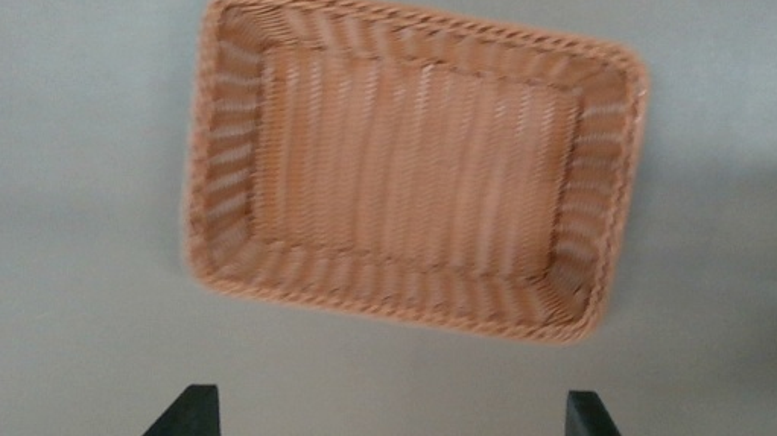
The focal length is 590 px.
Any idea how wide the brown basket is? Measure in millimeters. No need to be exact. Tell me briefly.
345 millimetres
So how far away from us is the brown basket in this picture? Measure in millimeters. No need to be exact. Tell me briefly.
Roughly 521 millimetres.
